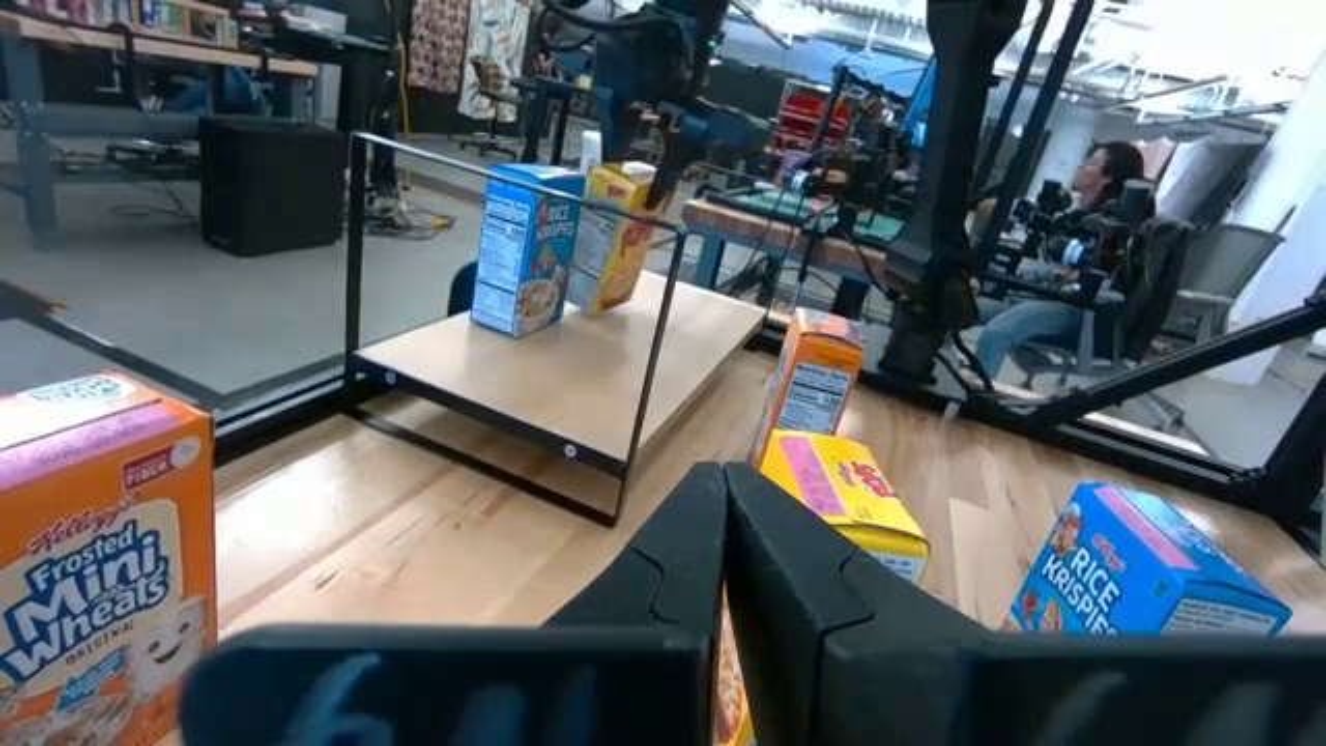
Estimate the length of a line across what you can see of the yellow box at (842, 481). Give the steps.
Real size ≈ 7.2 cm
Endpoints: (775, 431), (926, 544)
Apparent size = √((926 - 775)² + (544 - 431)²) = 189 px
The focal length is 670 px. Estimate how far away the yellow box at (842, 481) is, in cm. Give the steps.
Depth = focal length × real size / apparent size = 670 × 7.2 / 189 = 25.5 cm
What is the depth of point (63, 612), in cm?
17.8
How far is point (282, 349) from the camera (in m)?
2.359
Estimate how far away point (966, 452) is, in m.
0.621
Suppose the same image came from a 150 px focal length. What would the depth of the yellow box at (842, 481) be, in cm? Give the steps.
Depth = focal length × real size / apparent size = 150 × 7.2 / 189 = 5.7 cm
